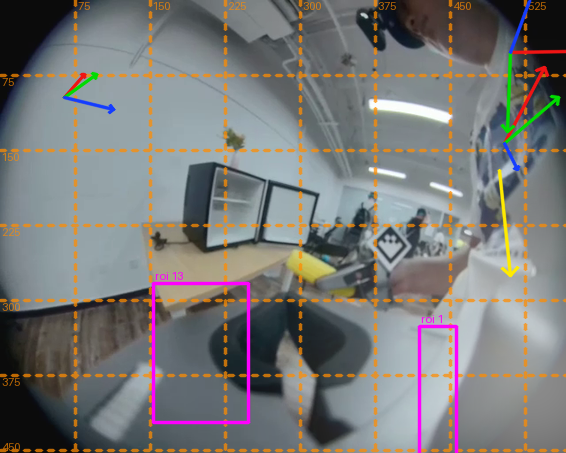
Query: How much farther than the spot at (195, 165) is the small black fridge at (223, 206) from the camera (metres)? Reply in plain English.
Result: The small black fridge at (223, 206) is 0.26 m farther back.
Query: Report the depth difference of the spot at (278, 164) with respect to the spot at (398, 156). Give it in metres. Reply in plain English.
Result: -1.39 m.
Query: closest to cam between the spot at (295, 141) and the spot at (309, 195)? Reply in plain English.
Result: The closer one is the spot at (309, 195).
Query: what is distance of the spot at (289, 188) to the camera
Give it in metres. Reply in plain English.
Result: Approximately 0.93 m.
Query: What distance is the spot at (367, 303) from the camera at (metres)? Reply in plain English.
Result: 1.53 m from the camera.
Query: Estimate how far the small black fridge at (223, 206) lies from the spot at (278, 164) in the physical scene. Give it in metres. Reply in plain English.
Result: Straight line: 1.51 m.
